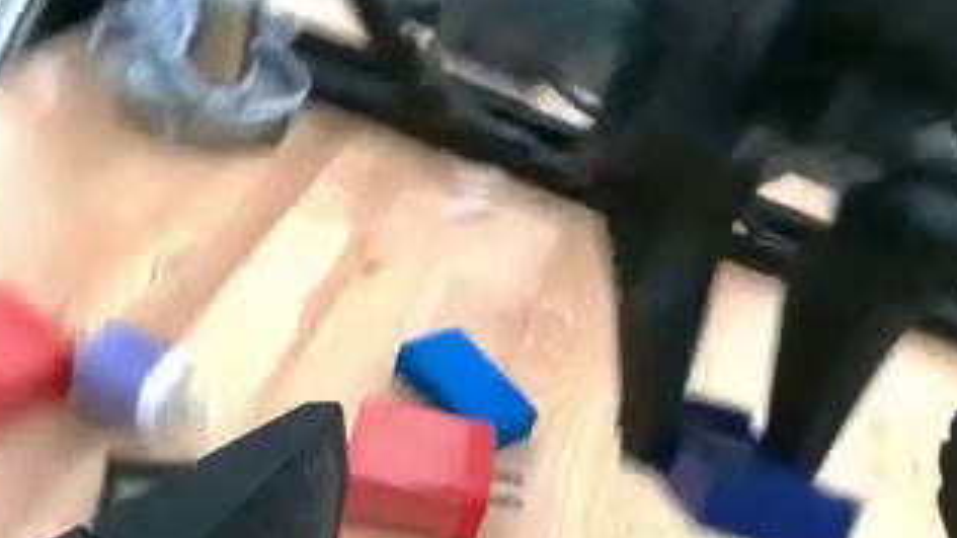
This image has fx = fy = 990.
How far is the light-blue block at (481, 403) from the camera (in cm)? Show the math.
Physical span ≈ 6.4 cm
Edges: (418, 340), (519, 441)
Span in the image = √((519 − 418)² + (441 − 340)²) = 143 px
Depth = focal length × physical span / span in the image = 990 × 6.4 / 143 = 44.3 cm
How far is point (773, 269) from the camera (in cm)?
63.1
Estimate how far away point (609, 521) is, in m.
0.411
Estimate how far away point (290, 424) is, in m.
0.099
